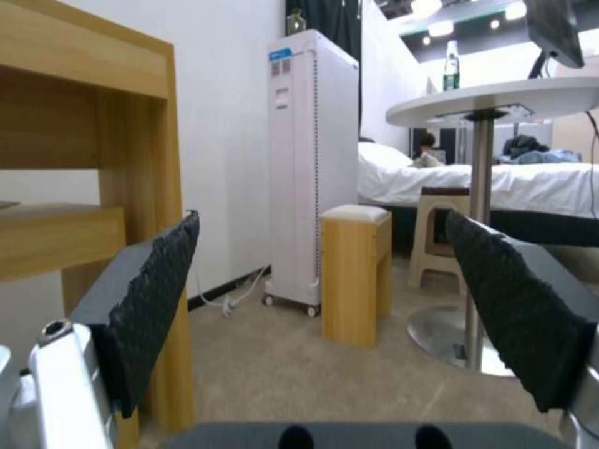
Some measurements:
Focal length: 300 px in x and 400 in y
**Question:** What depth would a depth sensor at the camera report for point <486, 22>?
**Answer:** 5.41 m.

**Question:** When you look at this picture and think about how far things are from the camera, which would you say is nearer, point <206, 35> or point <310, 52>?
**Answer:** Point <310, 52>, by the look of it.

**Question:** Depth check: is point <224, 222> in front of point <294, 405> from the camera's point of view?
**Answer:** nope

**Question:** What's the depth of point <403, 319> in this frame?
**Answer:** Approximately 1.53 m.

**Question:** What is the distance between the camera and point <226, 377>?
**Answer:** The camera is 1.10 m from point <226, 377>.

**Question:** Checking: how far is point <224, 222> from point <486, 22>?
**Answer:** Roughly 5.89 m in a straight line.

